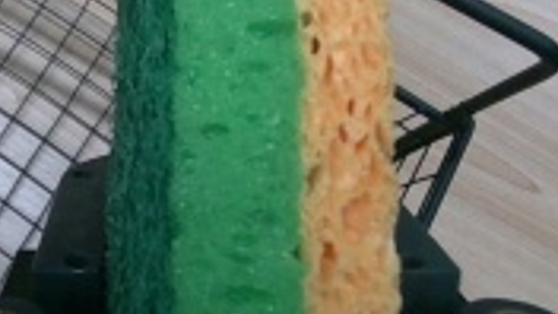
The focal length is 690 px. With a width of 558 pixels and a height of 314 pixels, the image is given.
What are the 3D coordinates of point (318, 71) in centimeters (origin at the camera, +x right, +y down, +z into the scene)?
(0.3, -0.8, 6.7)

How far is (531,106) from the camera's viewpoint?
277 millimetres

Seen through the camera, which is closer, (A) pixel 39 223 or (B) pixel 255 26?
(B) pixel 255 26

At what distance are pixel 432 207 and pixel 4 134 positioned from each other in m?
0.139

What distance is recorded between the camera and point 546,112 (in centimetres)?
27.8

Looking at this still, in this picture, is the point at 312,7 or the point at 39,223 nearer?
the point at 312,7

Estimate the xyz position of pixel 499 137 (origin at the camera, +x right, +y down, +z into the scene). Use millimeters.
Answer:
(79, -7, 270)

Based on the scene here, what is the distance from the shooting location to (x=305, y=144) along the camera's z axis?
65 mm

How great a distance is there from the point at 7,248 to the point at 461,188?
159 mm

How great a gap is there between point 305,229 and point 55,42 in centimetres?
19.4

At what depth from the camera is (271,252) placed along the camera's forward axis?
63mm

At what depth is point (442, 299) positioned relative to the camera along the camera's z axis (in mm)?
79

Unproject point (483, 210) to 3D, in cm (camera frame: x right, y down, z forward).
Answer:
(7.1, 1.9, 26.0)

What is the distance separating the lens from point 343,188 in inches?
2.60

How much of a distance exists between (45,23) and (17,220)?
7.1 centimetres

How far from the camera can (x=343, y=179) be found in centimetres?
6.6

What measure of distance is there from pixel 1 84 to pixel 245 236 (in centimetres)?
19.0

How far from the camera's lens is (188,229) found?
0.062 metres

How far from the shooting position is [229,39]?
65mm
